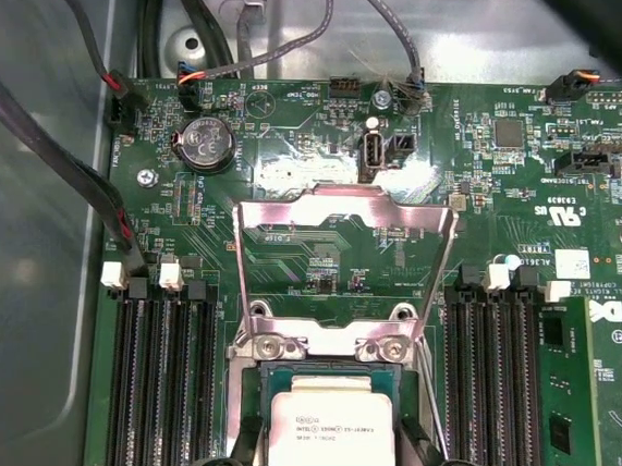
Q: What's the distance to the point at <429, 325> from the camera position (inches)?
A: 6.4 inches.
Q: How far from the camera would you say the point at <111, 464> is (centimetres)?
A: 15.1 centimetres.
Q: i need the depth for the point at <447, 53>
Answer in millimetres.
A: 200 millimetres.
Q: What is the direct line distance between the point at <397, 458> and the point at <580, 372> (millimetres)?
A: 67 millimetres.
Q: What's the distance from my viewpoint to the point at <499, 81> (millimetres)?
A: 198 millimetres.
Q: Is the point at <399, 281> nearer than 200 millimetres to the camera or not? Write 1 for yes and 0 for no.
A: 1
